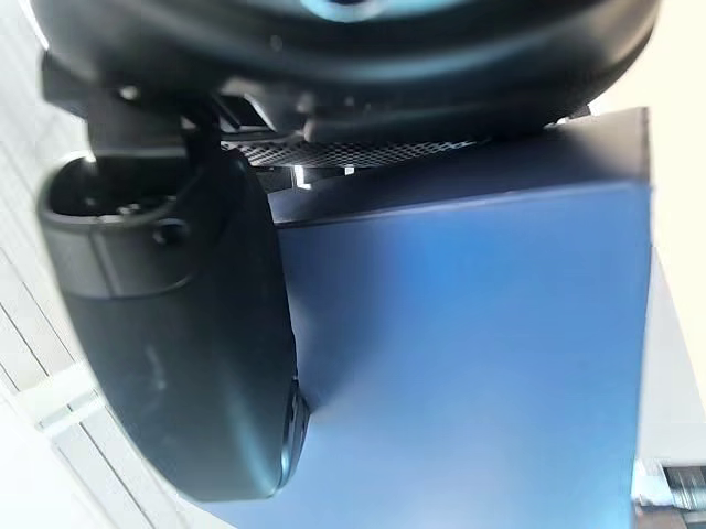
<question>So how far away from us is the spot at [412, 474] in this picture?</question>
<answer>9.4 cm</answer>
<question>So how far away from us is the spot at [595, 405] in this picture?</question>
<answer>6.4 cm</answer>
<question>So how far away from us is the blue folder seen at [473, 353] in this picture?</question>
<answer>6.6 cm</answer>
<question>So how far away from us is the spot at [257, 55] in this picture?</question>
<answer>4.5 cm</answer>
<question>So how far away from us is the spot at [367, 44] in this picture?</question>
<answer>4.4 cm</answer>
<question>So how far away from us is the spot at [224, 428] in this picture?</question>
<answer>6.1 cm</answer>
